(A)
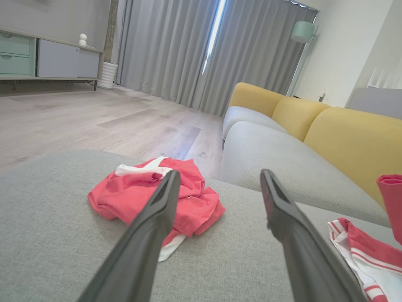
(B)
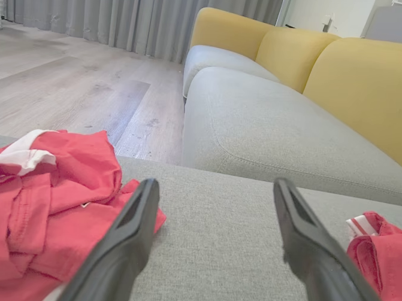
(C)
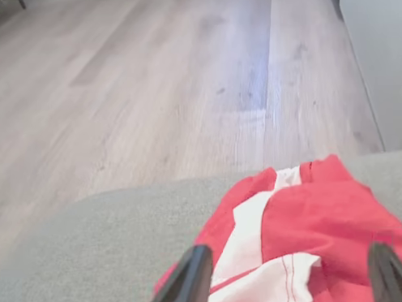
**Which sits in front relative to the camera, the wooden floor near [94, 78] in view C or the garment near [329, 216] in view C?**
garment

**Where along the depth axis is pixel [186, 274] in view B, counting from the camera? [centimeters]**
21.0

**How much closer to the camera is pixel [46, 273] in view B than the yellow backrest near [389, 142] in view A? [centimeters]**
62.0

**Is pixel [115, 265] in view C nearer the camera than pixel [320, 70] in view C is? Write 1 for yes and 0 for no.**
1

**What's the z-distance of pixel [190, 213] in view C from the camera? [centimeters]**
32.1

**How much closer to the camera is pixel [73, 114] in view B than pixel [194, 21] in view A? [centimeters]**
194.2

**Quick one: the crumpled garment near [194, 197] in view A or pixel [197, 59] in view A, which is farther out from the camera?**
pixel [197, 59] in view A

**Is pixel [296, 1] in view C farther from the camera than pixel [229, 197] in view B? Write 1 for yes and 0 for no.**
1

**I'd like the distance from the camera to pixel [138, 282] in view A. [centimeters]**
5.7

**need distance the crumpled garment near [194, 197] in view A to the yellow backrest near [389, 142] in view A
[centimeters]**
95.6

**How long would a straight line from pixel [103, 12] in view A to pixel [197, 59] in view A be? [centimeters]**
143.5

